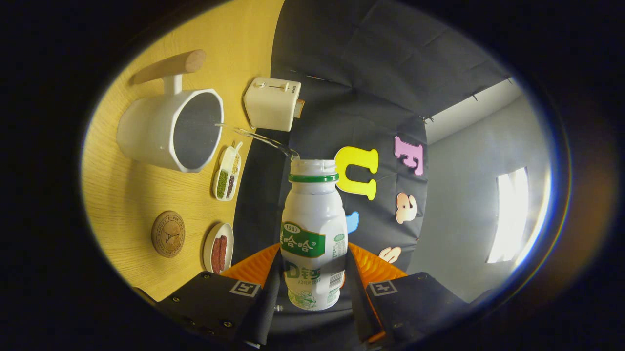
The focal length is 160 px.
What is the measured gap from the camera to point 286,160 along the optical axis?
951mm

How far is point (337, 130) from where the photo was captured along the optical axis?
1100 millimetres

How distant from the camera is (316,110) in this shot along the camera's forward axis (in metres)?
1.08

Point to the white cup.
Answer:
(171, 129)

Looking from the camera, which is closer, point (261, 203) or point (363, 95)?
point (261, 203)

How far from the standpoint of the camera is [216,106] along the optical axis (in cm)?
14.3

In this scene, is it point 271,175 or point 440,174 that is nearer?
point 271,175

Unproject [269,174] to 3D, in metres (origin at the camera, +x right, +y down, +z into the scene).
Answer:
(-0.276, -0.047, 0.907)

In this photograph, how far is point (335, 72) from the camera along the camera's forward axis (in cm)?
95.1

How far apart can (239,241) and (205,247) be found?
50.7cm

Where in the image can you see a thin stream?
(253, 136)

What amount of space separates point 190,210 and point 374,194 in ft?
3.44

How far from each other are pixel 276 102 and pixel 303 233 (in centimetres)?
61.7

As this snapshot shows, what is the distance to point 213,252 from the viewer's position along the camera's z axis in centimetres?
35.1

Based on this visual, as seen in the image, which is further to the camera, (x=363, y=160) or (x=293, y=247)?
(x=363, y=160)

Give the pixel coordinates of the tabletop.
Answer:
(127,195)

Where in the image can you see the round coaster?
[168, 233]

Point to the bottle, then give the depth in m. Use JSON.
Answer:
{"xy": [312, 234], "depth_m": 0.102}

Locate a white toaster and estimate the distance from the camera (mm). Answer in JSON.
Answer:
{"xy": [271, 104], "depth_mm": 550}

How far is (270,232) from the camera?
33.32 inches

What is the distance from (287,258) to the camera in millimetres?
112

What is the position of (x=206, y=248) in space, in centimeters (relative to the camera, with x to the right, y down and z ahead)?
(-30.7, 21.5, 32.9)

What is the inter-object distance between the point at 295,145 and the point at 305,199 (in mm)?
936
